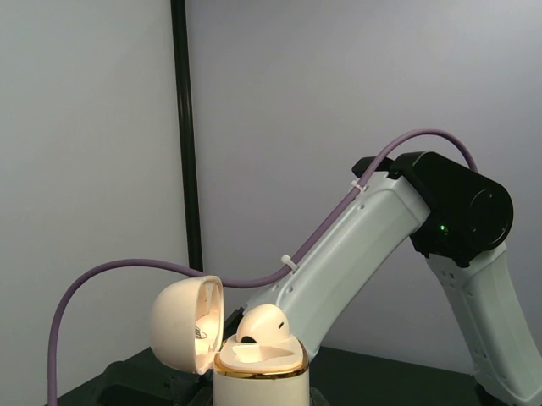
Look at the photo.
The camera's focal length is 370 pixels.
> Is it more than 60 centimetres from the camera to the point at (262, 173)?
Yes
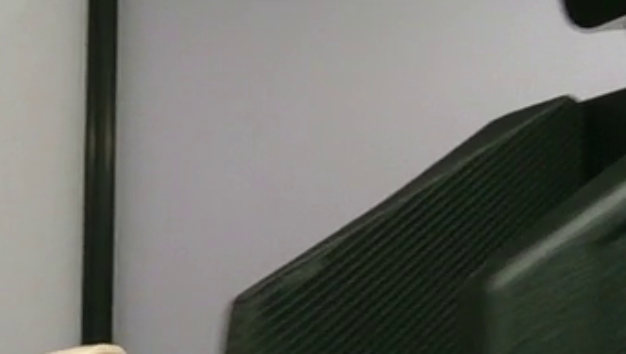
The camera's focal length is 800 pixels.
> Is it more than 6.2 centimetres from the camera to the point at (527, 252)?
Yes
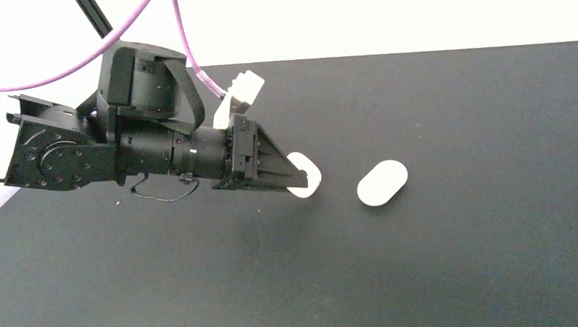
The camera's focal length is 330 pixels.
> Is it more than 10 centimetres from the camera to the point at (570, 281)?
Yes
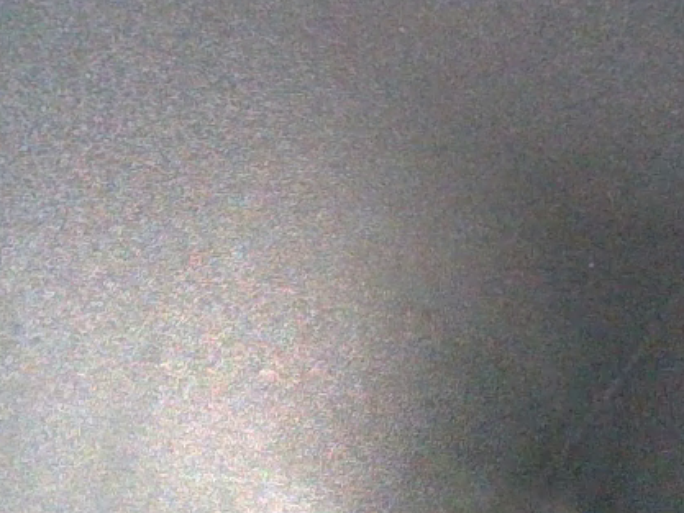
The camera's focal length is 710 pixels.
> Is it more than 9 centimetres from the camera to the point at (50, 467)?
Yes
